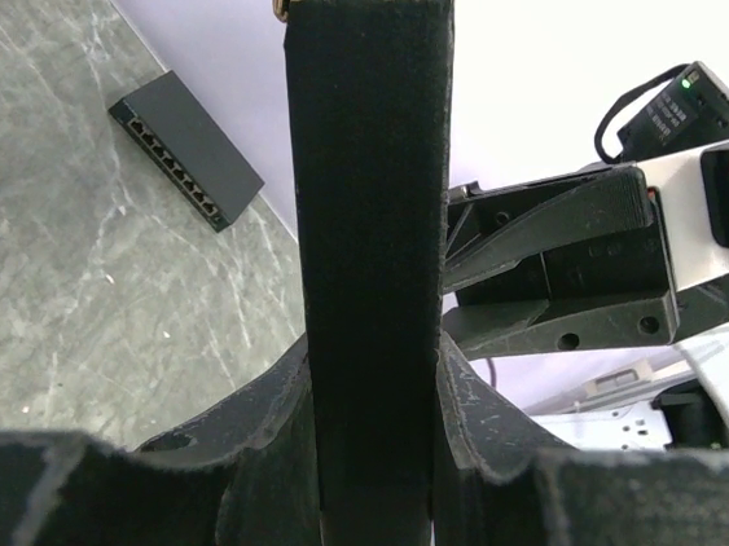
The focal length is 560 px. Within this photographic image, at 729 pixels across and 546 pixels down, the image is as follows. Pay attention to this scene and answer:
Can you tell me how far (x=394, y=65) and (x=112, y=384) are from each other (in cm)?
42.8

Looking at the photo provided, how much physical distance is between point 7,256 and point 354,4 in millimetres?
426

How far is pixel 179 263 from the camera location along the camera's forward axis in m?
0.56

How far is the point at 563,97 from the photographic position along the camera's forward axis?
625mm

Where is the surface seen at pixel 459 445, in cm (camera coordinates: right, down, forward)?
(1.3, 2.3, 7.4)

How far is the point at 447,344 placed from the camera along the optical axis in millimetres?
125

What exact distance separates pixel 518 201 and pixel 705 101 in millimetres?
111

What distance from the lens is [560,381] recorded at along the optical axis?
2.786ft

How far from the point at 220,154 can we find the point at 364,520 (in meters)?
0.57

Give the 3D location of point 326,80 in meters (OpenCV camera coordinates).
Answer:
(-0.006, -0.030, 0.086)

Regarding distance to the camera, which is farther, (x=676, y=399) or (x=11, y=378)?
(x=676, y=399)

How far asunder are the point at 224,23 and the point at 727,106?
57.9cm

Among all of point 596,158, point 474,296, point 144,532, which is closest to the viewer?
point 144,532

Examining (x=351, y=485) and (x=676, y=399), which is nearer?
(x=351, y=485)

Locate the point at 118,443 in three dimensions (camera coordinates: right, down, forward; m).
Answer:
(-0.183, 0.127, 0.430)

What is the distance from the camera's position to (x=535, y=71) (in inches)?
24.33

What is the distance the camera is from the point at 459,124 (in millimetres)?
668

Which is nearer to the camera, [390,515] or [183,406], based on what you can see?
[390,515]

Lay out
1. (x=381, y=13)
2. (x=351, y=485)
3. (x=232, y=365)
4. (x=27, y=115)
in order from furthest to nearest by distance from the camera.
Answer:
(x=232, y=365)
(x=27, y=115)
(x=351, y=485)
(x=381, y=13)

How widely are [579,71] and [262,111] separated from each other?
0.38 metres

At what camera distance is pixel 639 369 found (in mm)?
822

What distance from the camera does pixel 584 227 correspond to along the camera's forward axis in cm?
21.1

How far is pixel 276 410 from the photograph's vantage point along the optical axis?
0.296ft
